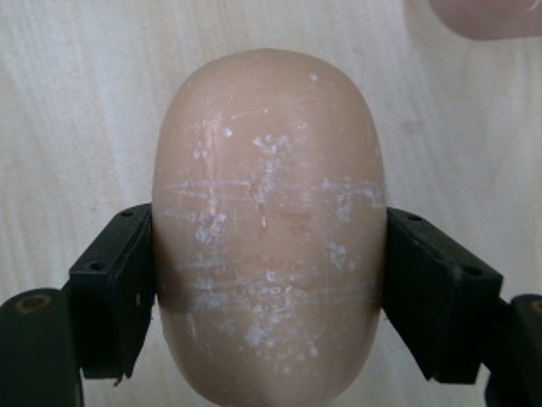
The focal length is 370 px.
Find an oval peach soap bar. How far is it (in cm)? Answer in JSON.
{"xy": [271, 183], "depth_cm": 6.8}
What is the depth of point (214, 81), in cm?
7.5
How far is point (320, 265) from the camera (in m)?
0.070
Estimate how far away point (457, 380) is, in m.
0.068
